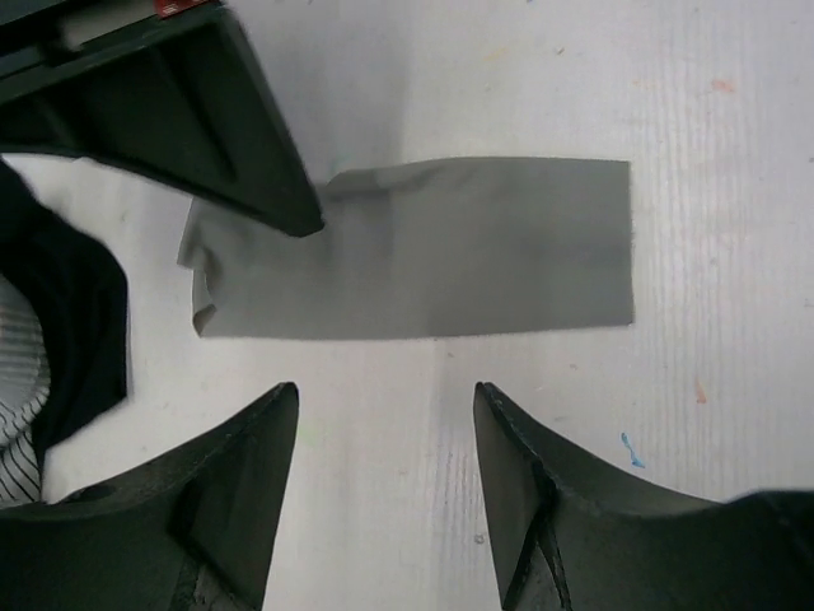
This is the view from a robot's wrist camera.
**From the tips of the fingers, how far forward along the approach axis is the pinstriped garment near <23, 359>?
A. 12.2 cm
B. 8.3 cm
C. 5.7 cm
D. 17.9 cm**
B.

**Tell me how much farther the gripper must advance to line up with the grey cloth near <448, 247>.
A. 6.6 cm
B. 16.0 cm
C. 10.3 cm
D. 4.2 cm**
C.

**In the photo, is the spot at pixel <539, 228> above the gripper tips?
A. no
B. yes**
B.

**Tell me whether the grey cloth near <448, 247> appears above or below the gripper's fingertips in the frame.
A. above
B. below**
A.

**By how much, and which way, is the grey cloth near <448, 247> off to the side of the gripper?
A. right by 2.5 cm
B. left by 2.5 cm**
A.

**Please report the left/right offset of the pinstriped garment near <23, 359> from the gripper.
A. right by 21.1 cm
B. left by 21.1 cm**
B.

